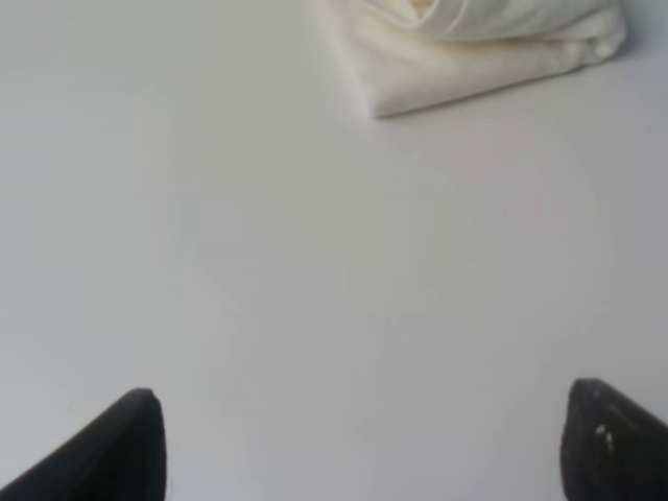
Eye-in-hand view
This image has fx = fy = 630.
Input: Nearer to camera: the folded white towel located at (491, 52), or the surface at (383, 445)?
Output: surface at (383, 445)
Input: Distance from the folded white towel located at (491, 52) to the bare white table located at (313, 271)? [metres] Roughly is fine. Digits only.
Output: 0.21
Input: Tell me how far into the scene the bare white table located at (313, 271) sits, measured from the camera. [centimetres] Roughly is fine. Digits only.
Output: 43
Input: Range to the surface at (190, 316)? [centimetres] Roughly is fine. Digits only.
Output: 42
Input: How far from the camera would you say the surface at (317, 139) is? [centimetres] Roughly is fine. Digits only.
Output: 48
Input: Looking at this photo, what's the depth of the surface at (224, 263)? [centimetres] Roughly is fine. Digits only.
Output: 44
